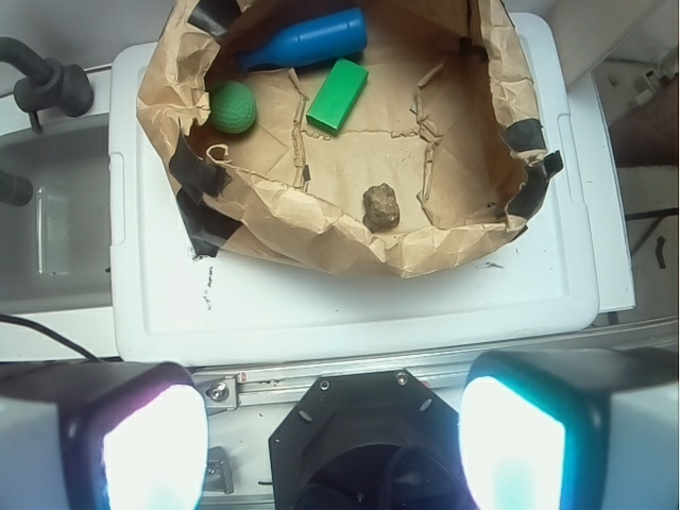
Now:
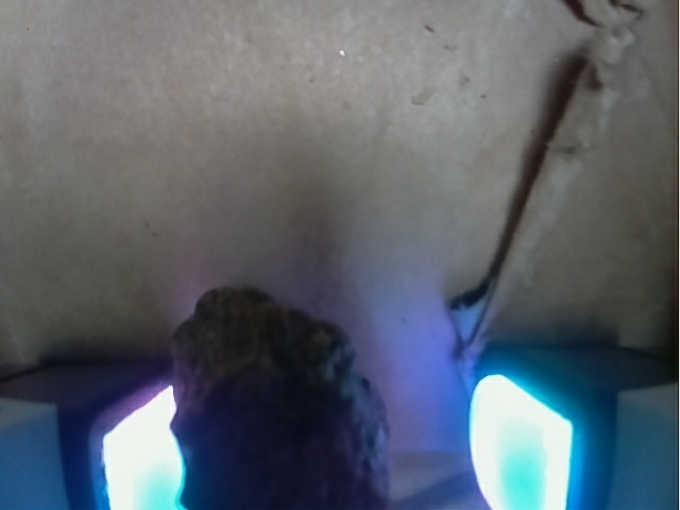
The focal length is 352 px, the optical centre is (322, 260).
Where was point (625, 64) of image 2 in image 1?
[439, 147]
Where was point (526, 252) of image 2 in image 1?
[428, 182]
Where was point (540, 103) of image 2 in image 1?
[424, 157]
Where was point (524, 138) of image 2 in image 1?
[422, 163]
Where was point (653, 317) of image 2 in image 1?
[465, 193]
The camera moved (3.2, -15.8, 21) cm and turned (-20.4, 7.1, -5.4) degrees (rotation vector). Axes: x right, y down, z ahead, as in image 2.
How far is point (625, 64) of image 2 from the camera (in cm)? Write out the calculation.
Match in image 1: (439, 147)
Lens distortion: too large to triangulate
Estimated depth ≈ 4.9 cm
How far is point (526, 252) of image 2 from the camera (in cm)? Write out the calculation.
Match in image 1: (428, 182)
Lens distortion: small
Corrected for the turn = (428, 182) rotated by (20.4, -7.1, 5.4) degrees = (408, 48)
Parallax in y = 48 - 252 = -204 px
Pixels from centre = 48 - 260 = -212 px
Depth = (focal length × move down - pixels from centre × move ahead) / parallax = (352 × (-15.8) - (-212) × 21) / (-204) = (-5561.6 - (-4452)) / (-204) = -1109.6 / (-204) = 5.4 cm
